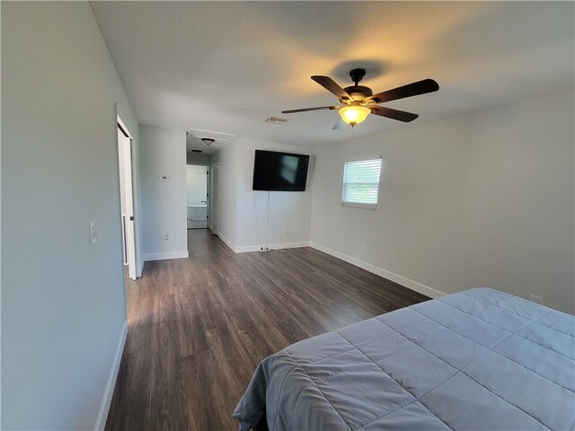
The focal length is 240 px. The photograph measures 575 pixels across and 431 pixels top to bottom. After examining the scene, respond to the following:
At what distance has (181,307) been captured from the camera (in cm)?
281

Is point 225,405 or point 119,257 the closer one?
point 225,405

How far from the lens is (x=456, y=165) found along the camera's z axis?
305 centimetres

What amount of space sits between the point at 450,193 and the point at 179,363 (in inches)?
140

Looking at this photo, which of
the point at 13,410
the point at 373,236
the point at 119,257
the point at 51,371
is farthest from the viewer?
the point at 373,236

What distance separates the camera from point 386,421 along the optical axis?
2.72 ft

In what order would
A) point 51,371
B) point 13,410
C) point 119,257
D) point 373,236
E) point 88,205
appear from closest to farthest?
point 13,410, point 51,371, point 88,205, point 119,257, point 373,236

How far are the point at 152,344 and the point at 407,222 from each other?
3540 mm

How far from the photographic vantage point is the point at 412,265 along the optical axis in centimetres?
357

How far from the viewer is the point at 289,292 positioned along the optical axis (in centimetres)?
336

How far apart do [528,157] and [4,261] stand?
12.3 feet

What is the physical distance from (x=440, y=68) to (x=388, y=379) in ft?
7.11

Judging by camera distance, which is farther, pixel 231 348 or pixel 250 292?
pixel 250 292

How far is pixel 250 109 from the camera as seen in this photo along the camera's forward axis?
2.96 m

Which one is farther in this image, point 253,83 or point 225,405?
point 253,83

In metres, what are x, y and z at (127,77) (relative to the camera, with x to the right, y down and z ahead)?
(-1.48, -1.27, 2.21)

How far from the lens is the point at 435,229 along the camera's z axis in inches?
130

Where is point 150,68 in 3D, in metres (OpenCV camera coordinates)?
(-1.16, -1.24, 2.03)

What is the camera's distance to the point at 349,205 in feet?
15.5

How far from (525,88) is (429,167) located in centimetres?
127

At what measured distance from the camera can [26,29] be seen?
73 cm

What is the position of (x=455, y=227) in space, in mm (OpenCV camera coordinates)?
(2153, 155, 3068)

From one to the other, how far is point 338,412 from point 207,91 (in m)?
2.72
